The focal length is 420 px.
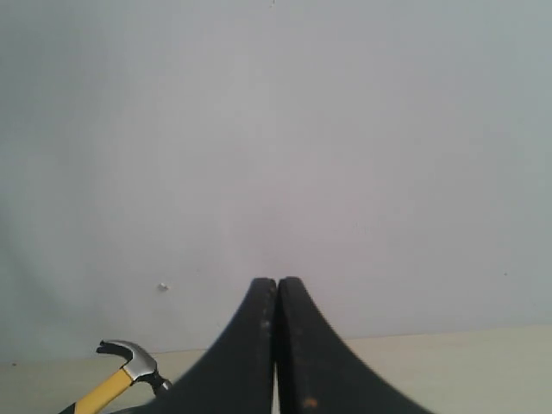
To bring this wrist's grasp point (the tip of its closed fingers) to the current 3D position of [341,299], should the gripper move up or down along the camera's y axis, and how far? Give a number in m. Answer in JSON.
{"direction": "down", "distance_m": 0.138}

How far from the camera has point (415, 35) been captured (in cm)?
53.5

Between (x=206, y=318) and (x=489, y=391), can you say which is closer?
(x=489, y=391)

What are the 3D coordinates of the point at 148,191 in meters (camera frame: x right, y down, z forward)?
(-0.189, 0.004, 0.640)

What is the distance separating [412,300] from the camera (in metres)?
0.643

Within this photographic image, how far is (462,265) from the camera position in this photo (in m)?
0.617

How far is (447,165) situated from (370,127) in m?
0.116

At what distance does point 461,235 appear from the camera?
605 mm

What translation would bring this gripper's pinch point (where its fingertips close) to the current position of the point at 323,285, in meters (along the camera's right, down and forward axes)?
(0.074, 0.116, 0.539)

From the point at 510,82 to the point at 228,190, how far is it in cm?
39.7

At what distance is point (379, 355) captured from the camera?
0.622m

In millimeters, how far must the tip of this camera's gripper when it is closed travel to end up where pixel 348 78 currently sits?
482

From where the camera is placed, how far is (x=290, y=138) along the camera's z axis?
1.938ft

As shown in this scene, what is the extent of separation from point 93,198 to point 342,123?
0.392 metres

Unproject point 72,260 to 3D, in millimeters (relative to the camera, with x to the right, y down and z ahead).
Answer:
(-326, 114, 691)

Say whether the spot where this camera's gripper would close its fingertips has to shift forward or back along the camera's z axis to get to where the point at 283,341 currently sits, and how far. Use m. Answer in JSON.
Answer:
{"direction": "back", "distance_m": 0.025}

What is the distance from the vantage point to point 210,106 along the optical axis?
589mm

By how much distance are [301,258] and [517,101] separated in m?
0.360

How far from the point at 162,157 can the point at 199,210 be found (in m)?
0.095

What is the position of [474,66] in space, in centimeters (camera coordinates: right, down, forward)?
(25.1, -15.3, 53.8)

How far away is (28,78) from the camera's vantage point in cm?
60.8

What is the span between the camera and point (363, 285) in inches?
25.54

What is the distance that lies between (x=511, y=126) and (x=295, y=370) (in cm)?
57.8
